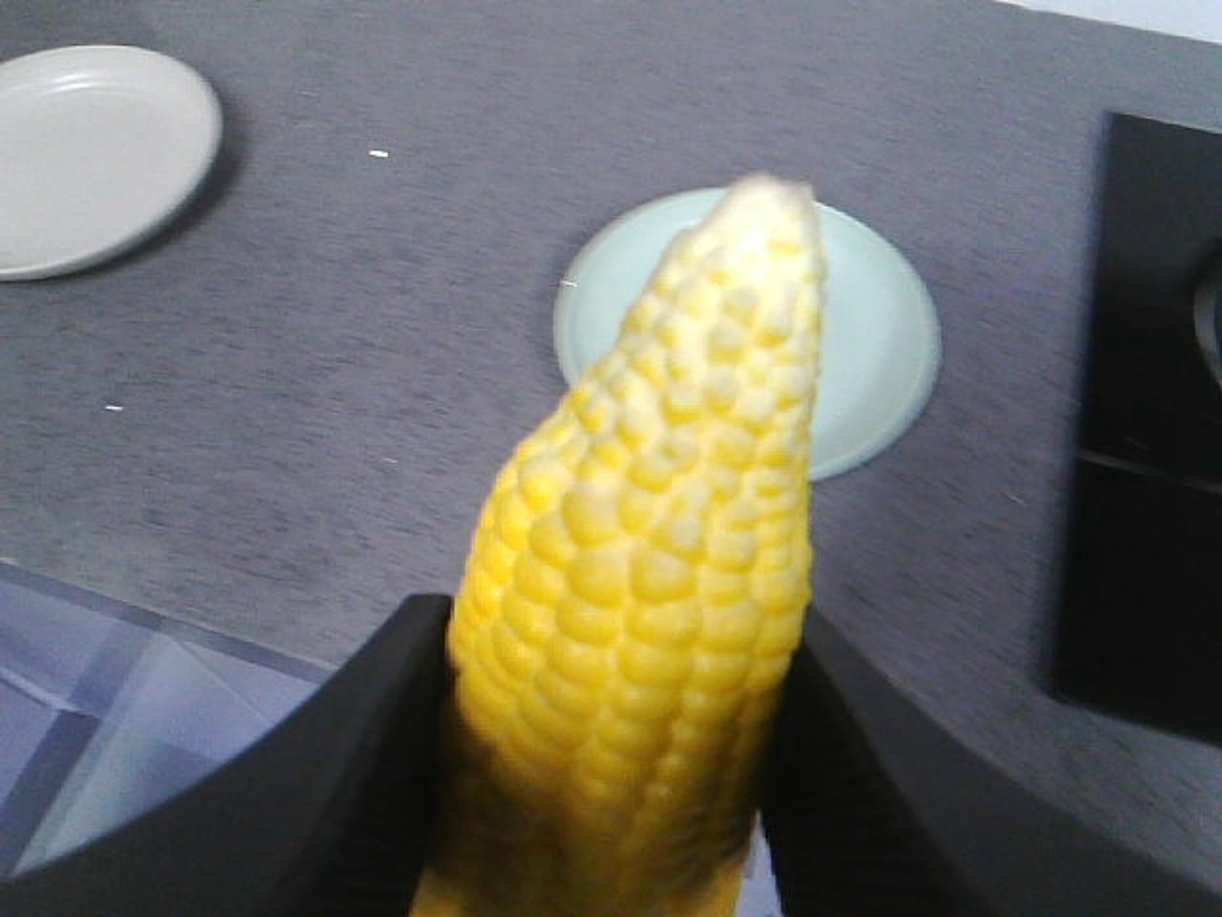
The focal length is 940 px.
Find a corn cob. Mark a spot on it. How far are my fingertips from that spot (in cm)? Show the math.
Where the fingertips would meet: at (611, 665), depth ~ 12.0 cm
Corn cob: at (625, 629), depth ~ 9.3 cm
Forward = object depth - fingertip depth = 9.3 - 12.0 = -2.7 cm
Right of the fingertips ~ 0.1 cm
Down from the fingertips ~ -1.0 cm
Straight-line distance = sqrt(forward**2 + right**2 + down**2) = sqrt((-2.7)**2 + 0.1**2 + (-1.0)**2) = 2.9 cm
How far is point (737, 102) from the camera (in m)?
0.637
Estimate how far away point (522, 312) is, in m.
0.541
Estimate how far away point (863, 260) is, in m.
0.537
